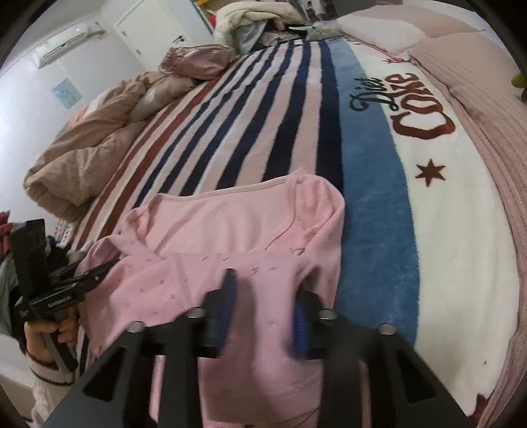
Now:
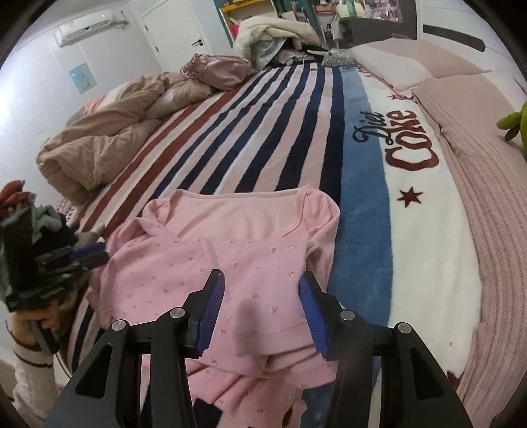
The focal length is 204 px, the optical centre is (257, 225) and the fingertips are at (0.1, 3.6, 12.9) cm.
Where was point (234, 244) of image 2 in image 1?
[207, 261]
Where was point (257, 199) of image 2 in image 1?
[241, 194]
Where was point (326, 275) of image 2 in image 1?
[332, 290]
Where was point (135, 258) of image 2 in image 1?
[111, 283]
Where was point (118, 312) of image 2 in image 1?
[104, 341]
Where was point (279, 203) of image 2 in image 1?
[266, 196]
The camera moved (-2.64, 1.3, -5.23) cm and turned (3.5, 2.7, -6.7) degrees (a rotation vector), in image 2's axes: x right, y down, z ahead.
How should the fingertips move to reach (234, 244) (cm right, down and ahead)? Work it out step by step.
Same point in image 1: (207, 261)
Lens distortion: small
Corrected for the turn = (207, 261) rotated by (-3.5, -2.7, 6.7) degrees = (191, 268)
Shift in x = 191 - 234 = -43 px
Pixels from centre = 191 - 257 = -66 px
Depth = (focal length * move right - pixels from centre * move ahead) / shift = (204 * (-2.64) - (-66) * (-5.23)) / (-43) = (-538.56 - 345.18) / (-43) = -883.74 / (-43) = 20.6 cm
Right of the camera = (x - centre x) * depth / focal length = (234 - 257) * 20.6 / 204 = -2.3 cm
Down from the camera = (y - centre y) * depth / focal length = (244 - 225) * 20.6 / 204 = 1.9 cm
From the fingertips = (right, down, depth) - fingertips = (-2.3, 1.9, 20.6) - (0.1, 3.6, 12.9) = (-2.4, -1.7, 7.7) cm
Between the fingers? no
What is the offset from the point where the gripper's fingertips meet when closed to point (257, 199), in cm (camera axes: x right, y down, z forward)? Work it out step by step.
Same point in image 1: (241, 194)
Lens distortion: small
Corrected for the turn = (241, 194) rotated by (-3.5, -2.7, 6.7) degrees = (234, 204)
Shift in x = 234 - 257 = -23 px
Pixels from centre = 234 - 257 = -23 px
Depth = (focal length * move right - pixels from centre * move ahead) / shift = (204 * (-2.64) - (-23) * (-5.23)) / (-23) = (-538.56 - 120.29) / (-23) = -658.85 / (-23) = 28.6 cm
Right of the camera = (x - centre x) * depth / focal length = (257 - 257) * 28.6 / 204 = 0.0 cm
Down from the camera = (y - centre y) * depth / focal length = (199 - 225) * 28.6 / 204 = -3.6 cm
From the fingertips = (right, down, depth) - fingertips = (0.0, -3.6, 28.6) - (0.1, 3.6, 12.9) = (-0.1, -7.2, 15.7) cm
Between the fingers? no
